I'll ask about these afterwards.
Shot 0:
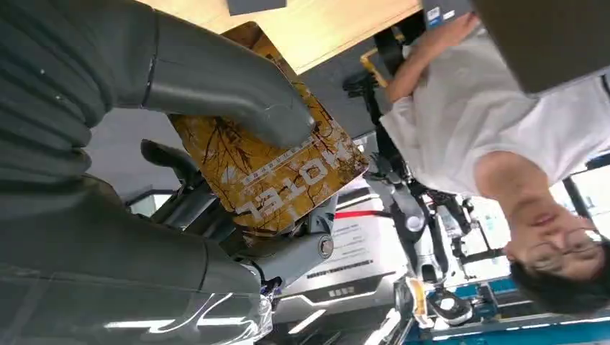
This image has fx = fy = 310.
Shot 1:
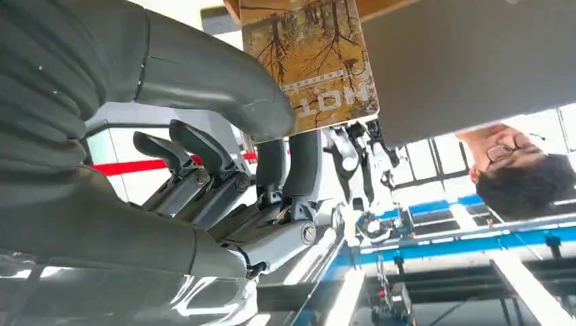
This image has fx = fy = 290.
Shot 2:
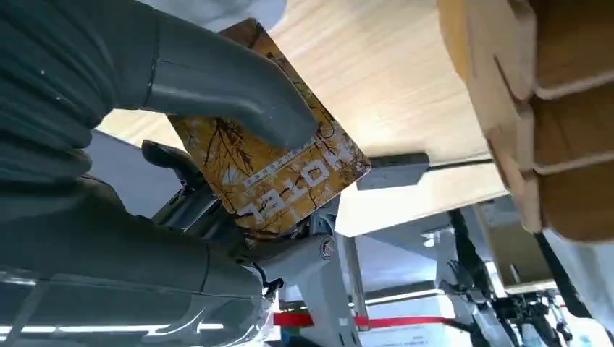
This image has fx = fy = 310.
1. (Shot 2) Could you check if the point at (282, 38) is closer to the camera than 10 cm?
no
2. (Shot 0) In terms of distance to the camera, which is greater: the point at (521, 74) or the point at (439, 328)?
the point at (439, 328)
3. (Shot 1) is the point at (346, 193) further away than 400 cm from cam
no
